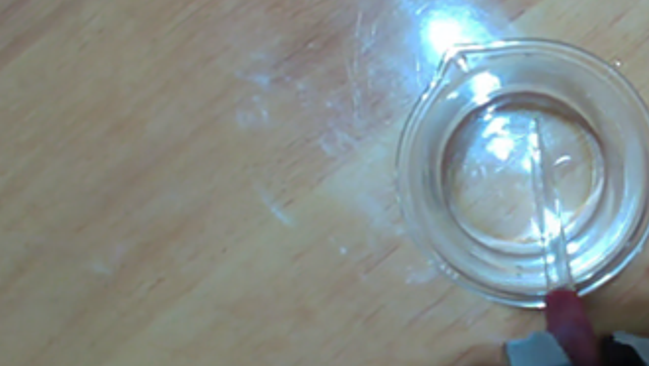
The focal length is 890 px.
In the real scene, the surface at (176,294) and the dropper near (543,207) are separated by 5.6 inches, point to point.
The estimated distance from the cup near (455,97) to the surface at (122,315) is 5.9 inches.
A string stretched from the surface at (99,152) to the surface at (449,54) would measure 5.5 inches.
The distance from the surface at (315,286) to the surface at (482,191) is 2.8 inches.
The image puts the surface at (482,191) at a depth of 12.7 inches.
